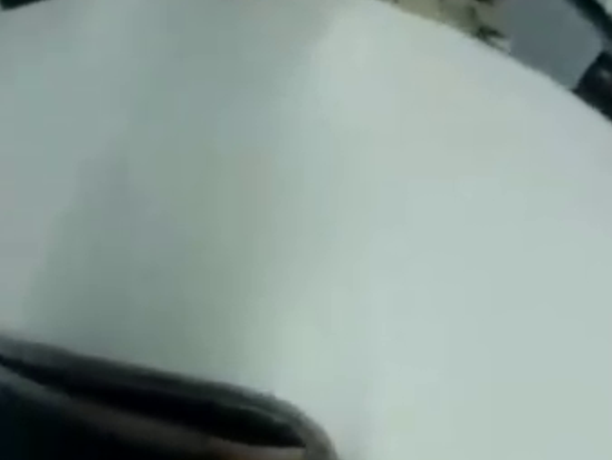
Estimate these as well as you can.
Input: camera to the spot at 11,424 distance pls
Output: Approx. 97 millimeters.
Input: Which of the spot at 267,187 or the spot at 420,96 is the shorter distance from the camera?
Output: The spot at 267,187.
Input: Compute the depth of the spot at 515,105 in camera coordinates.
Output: Approx. 304 millimeters.
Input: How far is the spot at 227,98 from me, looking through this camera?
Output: Approx. 215 millimeters.
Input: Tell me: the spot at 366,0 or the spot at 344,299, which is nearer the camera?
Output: The spot at 344,299.
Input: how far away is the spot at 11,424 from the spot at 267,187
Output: Approx. 153 millimeters.
